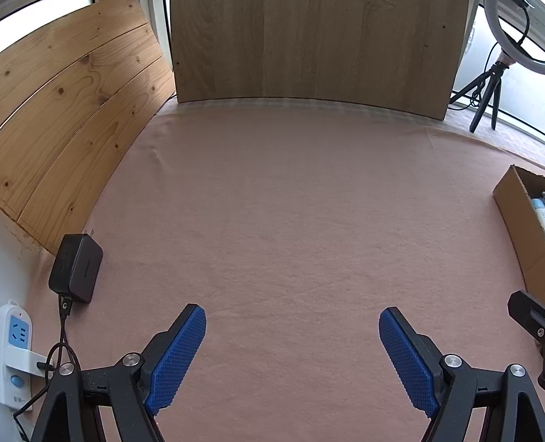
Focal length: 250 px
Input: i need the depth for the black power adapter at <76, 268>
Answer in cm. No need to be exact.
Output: The depth is 19 cm.
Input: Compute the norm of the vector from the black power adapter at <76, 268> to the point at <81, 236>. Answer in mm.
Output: About 35 mm.
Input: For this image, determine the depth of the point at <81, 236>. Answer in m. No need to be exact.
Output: The camera is 0.21 m from the point at <81, 236>.
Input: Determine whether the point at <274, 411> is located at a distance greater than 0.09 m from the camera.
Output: Yes.
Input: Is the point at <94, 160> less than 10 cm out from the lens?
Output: No.
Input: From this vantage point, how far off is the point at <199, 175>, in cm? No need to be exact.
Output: Looks like 31 cm.
